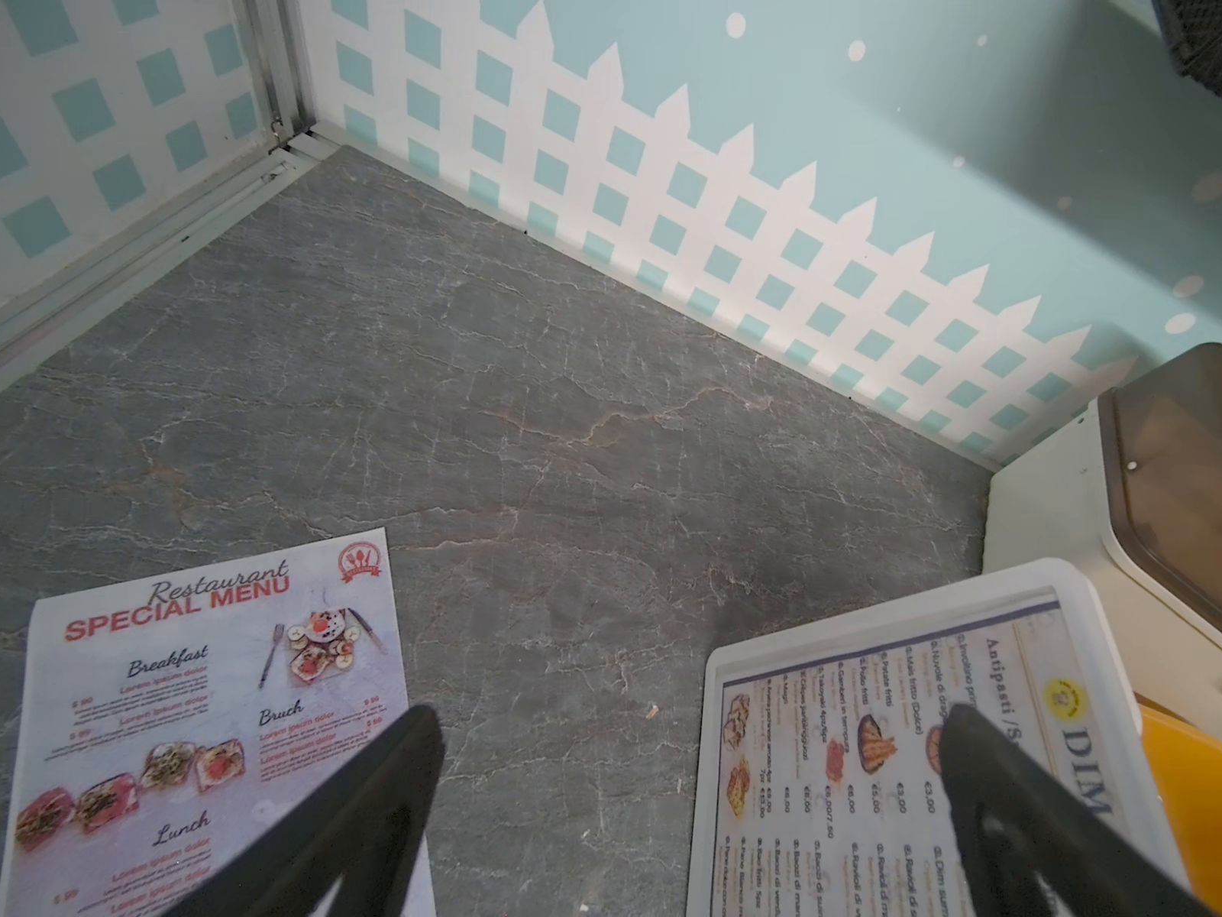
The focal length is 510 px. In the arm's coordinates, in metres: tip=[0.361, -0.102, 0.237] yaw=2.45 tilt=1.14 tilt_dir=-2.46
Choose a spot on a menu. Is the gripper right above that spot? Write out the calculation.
Menu: pixel (218, 679)
Spot straight below the gripper: (510, 806)
Gap right in the image ≈ -0.145 m
Gap up in the image ≈ 0.045 m
Image right, in the arm's axes = (cos(yaw), sin(yaw)) = (cos(2.45), sin(2.45)) = (-0.770, 0.638)
Image up, in the arm's axes = (-sin(yaw), cos(yaw)) = (-0.638, -0.770)
Move = gap right × image right + gap up × image up = -0.145 × (-0.770, 0.638) + 0.045 × (-0.638, -0.770) = (0.083, -0.127) m
New position = tip + move = (0.361, -0.102) + (0.083, -0.127) = (0.444, -0.229) m
Distance to move = √(0.083² + (-0.127)²) = 0.152 m
Lined up (within 0.02 m)? 0.152 ≥ 0.02, so no
